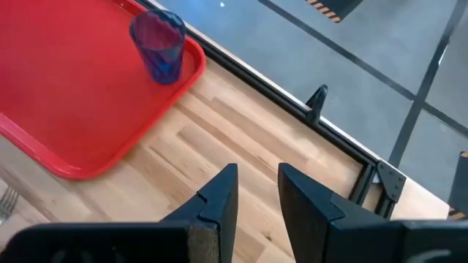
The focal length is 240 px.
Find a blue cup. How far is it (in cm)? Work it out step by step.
Location: (158, 29)
Endpoints: (141, 56), (185, 33)
Apparent span = sqrt((185 - 141)^2 + (56 - 33)^2) = 50 px
Actual span: about 8.5 cm
Depth = focal length * actual span / apparent span = 240 * 8.5 / 50 = 40.8 cm
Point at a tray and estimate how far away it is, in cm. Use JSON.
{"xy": [83, 101], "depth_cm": 43.8}
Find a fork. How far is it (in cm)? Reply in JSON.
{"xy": [9, 200], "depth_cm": 35.9}
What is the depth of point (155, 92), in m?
0.470
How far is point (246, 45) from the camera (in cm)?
167.2
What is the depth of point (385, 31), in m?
1.989
